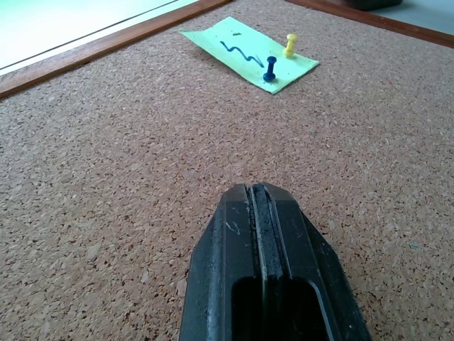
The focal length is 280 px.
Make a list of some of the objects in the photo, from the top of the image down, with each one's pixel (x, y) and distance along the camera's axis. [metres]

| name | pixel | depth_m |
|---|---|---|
| green paper note | [244, 49] | 0.192 |
| yellow push pin | [288, 52] | 0.187 |
| blue push pin | [268, 77] | 0.167 |

